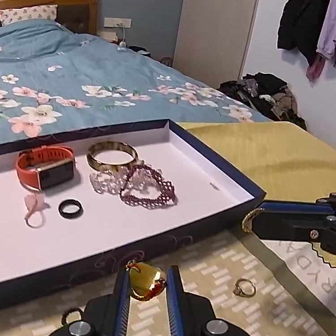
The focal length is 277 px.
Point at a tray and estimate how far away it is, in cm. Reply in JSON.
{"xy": [98, 270], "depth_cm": 19.3}
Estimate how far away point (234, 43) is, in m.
1.813
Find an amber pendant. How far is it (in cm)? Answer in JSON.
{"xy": [146, 283], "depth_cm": 12.2}
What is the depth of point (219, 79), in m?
2.092
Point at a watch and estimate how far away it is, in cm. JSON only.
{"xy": [46, 171], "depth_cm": 25.7}
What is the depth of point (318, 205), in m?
0.154
